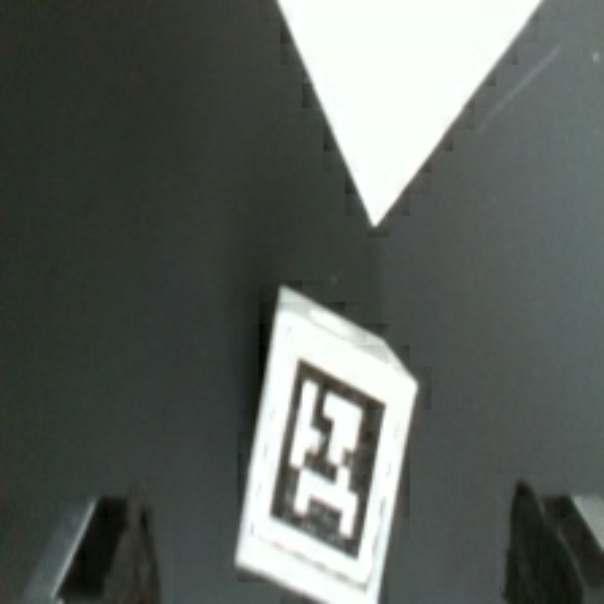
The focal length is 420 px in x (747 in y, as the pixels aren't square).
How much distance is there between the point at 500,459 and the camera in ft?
0.40

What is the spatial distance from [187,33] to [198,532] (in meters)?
0.08

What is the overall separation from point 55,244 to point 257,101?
0.193ft

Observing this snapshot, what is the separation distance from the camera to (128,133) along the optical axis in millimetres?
115

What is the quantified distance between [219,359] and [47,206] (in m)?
0.05

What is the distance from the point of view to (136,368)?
0.12m

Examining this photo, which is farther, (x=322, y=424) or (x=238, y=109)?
(x=238, y=109)

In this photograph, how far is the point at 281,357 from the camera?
89 millimetres

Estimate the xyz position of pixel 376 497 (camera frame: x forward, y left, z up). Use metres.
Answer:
(0.091, -0.015, -0.024)

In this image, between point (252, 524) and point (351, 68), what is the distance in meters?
0.07

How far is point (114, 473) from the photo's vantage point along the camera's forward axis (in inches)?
4.70

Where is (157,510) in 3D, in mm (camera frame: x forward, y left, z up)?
(120, 42, -34)

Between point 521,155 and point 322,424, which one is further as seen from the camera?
point 521,155

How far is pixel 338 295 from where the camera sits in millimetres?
119

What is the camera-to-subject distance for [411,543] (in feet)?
0.40

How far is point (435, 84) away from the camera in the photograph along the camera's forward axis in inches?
4.59

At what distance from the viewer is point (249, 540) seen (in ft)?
0.29

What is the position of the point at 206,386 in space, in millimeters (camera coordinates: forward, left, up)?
(119, 28, -14)

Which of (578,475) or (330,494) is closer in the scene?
(330,494)

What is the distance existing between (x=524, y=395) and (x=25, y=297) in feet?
0.46

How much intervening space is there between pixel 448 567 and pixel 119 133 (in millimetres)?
115
